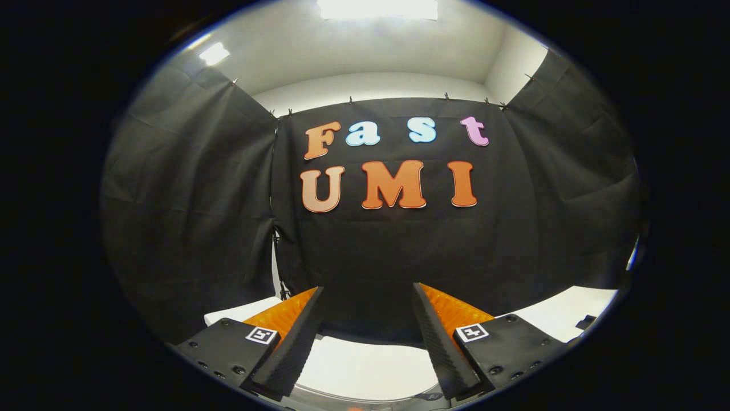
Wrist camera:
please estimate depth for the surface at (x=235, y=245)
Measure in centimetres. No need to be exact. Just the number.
94

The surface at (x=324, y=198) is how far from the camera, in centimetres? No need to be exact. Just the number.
118

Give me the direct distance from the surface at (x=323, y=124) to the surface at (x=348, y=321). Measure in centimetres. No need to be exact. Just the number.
167

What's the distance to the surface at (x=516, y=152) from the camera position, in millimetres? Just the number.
961

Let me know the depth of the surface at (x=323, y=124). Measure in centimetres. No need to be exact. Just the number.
126

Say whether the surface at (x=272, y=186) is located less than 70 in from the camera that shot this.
Yep.

